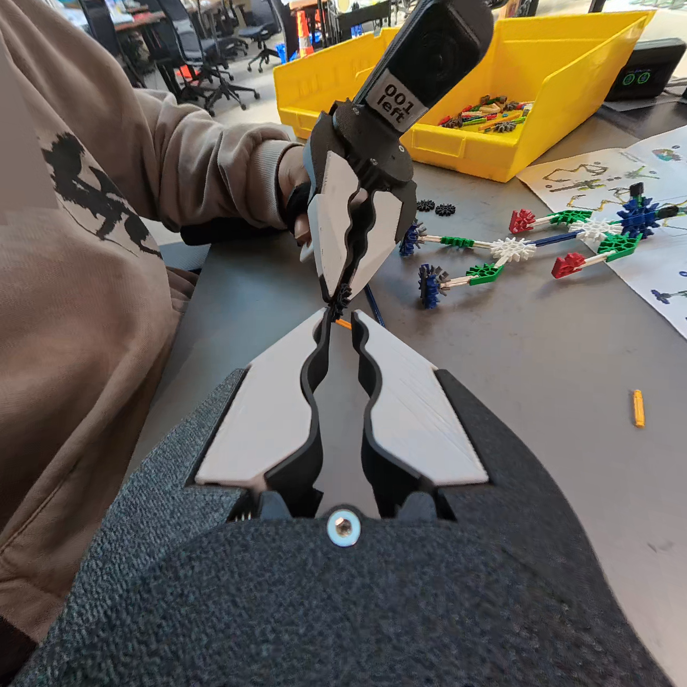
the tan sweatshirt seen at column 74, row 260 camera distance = 8.3 inches.
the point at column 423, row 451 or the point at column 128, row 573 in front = The point at column 128, row 573.
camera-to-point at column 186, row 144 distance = 12.3 inches.
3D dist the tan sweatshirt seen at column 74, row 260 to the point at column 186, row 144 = 7.4 inches.
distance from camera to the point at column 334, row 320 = 6.6 inches.
